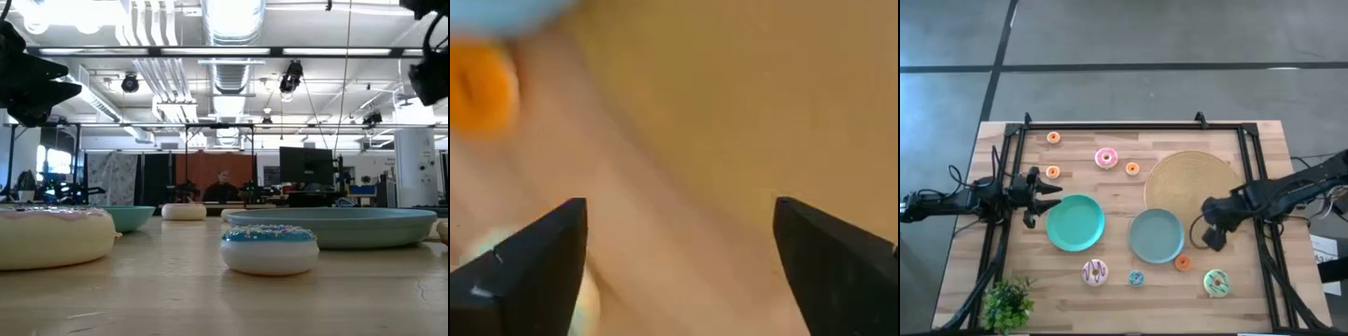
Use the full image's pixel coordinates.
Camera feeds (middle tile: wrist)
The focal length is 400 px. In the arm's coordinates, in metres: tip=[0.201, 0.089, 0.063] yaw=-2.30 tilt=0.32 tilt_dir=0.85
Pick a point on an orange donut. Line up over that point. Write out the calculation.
Orange donut: at (473, 89)
Spot straight below the gripper: (726, 143)
Gap right in the image: about -0.117 m
Gap up in the image: about 0.019 m
Image right, in the arm's axes = (cos(yaw), sin(yaw)) = (cos(-2.30), sin(-2.30)) = (-0.666, -0.746)
Image up, in the arm's axes = (-sin(yaw), cos(yaw)) = (0.746, -0.666)
Move = gap right * image right + gap up * image up = -0.117 * (-0.666, -0.746) + 0.019 * (0.746, -0.666) = (0.092, 0.075) m
New position = tip + move = (0.201, 0.089) + (0.092, 0.075) = (0.293, 0.164) m
Length of the move = sqrt(0.092^2 + 0.075^2) = 0.119 m
Lined up already (within 0.02 m)? 0.119 >= 0.02, so no
